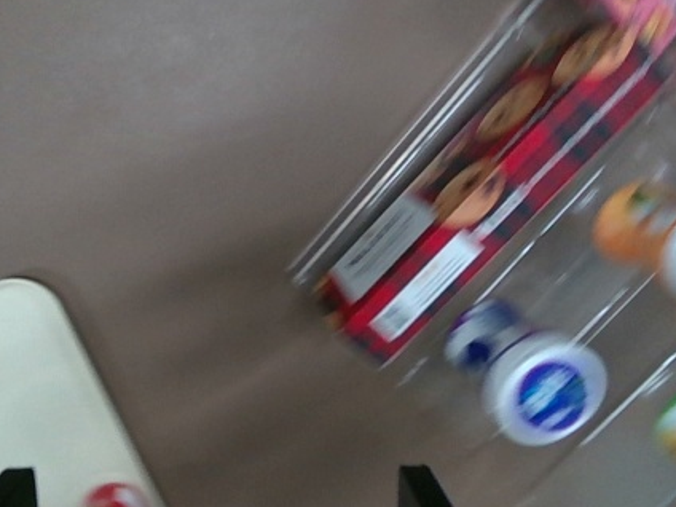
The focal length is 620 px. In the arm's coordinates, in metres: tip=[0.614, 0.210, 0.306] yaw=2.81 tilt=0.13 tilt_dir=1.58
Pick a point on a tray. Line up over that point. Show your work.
Tray: pixel (18, 389)
Going straight down, the gripper lands at: (231, 227)
Offset right in the picture ≈ -0.171 m
Offset up in the picture ≈ -0.122 m
Picture right, in the arm's axes = (cos(yaw), sin(yaw)) = (cos(2.81), sin(2.81)) = (-0.946, 0.326)
Picture up, in the arm's axes = (-sin(yaw), cos(yaw)) = (-0.326, -0.946)
Move = offset right × picture right + offset up × picture up = -0.171 × (-0.946, 0.326) + (-0.122) × (-0.326, -0.946) = (0.202, 0.060) m
Goal = tip + move = (0.614, 0.210) + (0.202, 0.060) = (0.816, 0.270) m
Distance to move = √(0.202² + 0.060²) = 0.211 m
Lined up before moving (within 0.02 m)? 0.211 ≥ 0.02, so no
